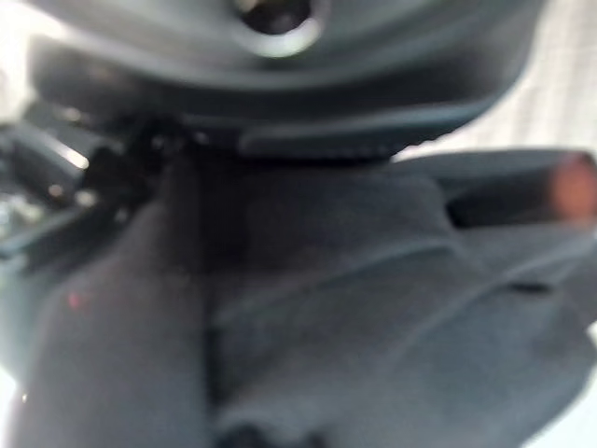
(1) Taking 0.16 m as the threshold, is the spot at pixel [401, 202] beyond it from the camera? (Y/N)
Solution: N
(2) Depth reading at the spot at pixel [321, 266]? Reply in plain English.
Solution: The picture puts the spot at pixel [321, 266] at a depth of 0.063 m.
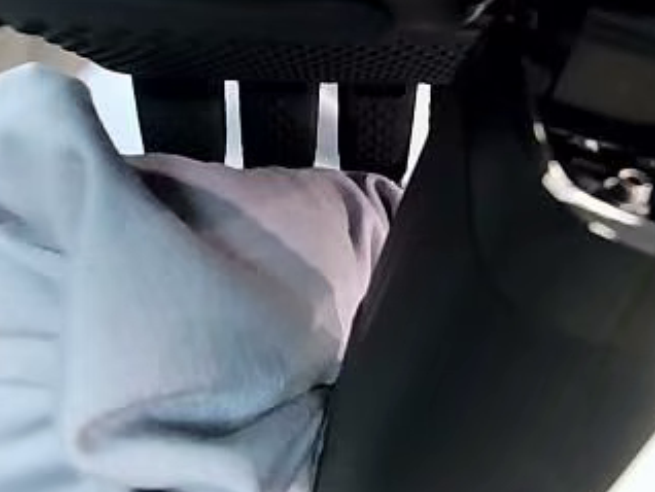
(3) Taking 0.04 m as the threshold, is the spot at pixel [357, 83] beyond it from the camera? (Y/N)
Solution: Y
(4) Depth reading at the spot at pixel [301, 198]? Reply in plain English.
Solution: The picture puts the spot at pixel [301, 198] at a depth of 0.106 m.
